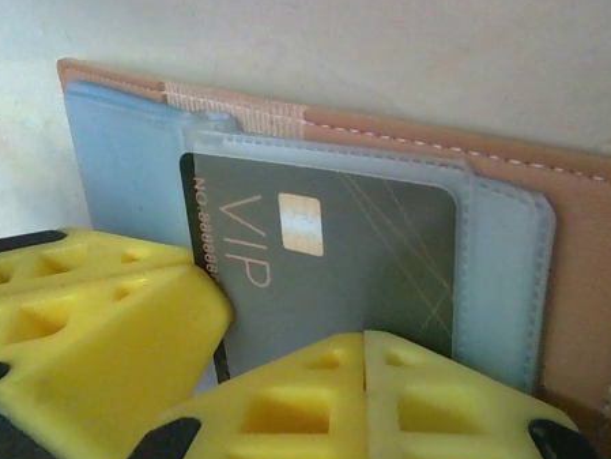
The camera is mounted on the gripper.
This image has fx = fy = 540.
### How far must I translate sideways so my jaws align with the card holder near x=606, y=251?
3.1 centimetres right

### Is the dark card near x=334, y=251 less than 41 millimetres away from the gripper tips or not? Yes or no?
Yes

